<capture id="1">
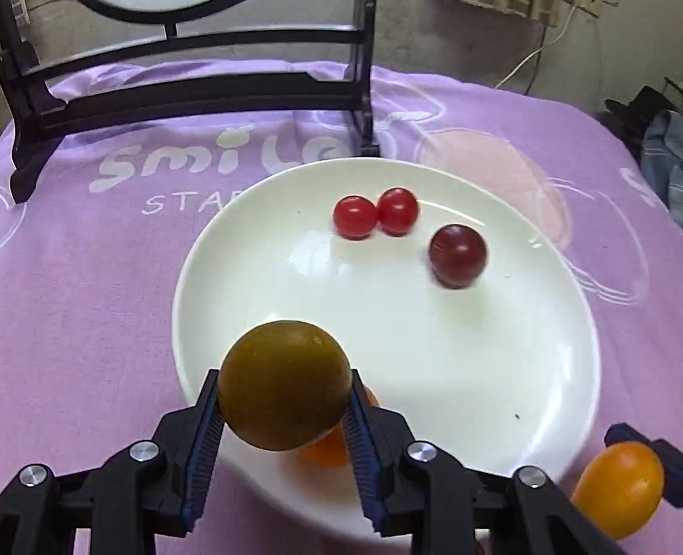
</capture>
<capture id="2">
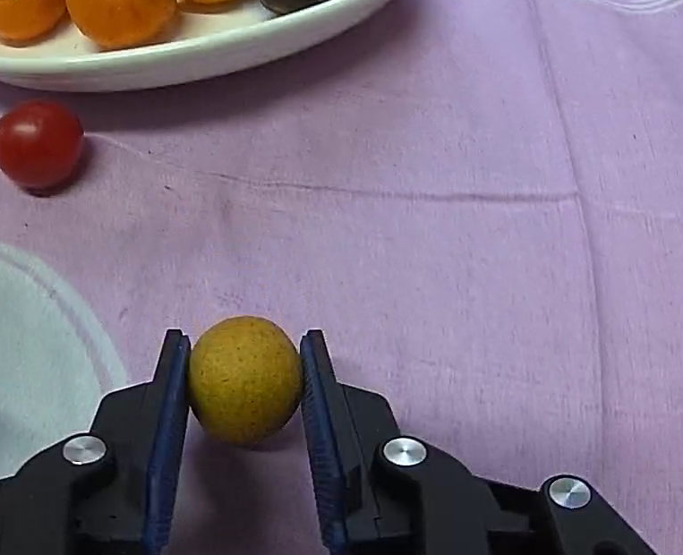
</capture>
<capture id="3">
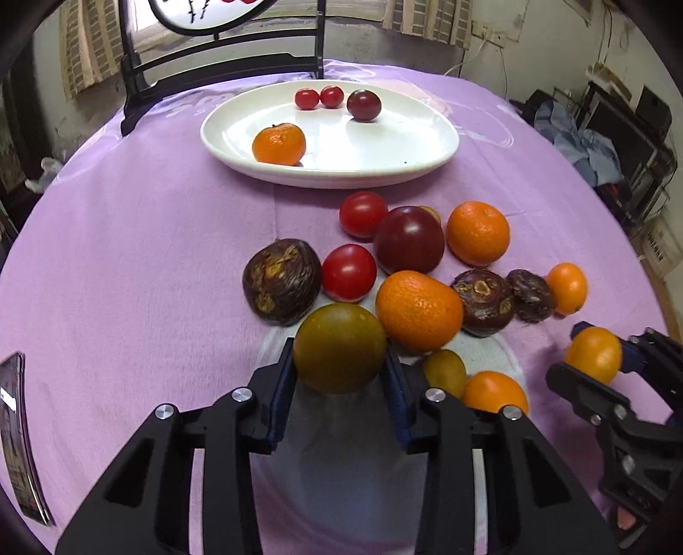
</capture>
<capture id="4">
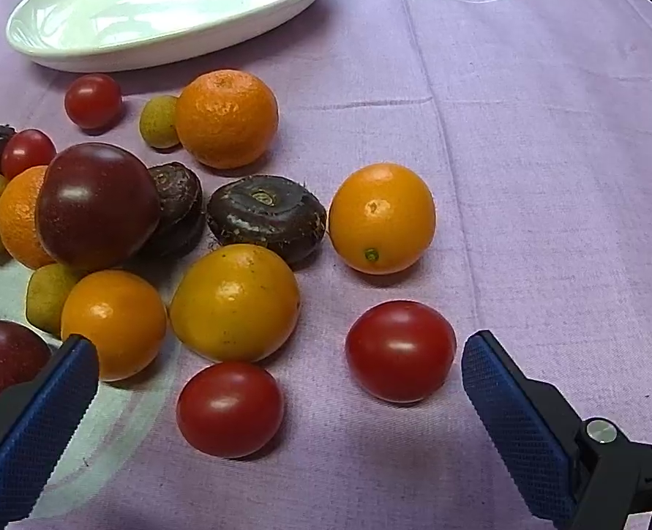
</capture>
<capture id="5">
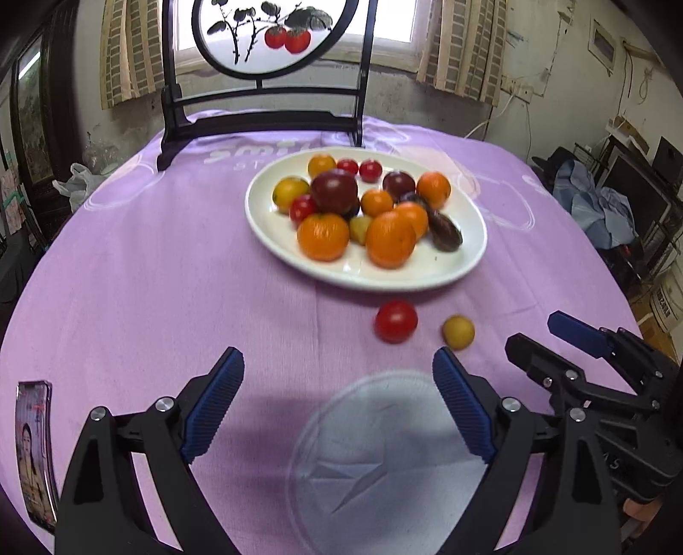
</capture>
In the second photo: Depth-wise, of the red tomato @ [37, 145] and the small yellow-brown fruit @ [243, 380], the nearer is the small yellow-brown fruit.
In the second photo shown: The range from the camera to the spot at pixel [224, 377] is 11 cm.
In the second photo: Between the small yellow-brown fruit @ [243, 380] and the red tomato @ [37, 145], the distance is 10 cm.
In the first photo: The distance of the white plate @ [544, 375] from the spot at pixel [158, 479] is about 22 cm.
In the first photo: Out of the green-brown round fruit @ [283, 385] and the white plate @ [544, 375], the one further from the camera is the white plate.
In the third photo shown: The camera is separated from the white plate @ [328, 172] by 15 cm.
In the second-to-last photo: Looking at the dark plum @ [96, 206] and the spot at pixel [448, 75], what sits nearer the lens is the dark plum @ [96, 206].
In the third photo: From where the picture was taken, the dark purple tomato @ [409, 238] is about 13 cm away.
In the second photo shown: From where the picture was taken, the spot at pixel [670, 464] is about 12 cm away.
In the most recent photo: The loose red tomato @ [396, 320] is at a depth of 18 cm.
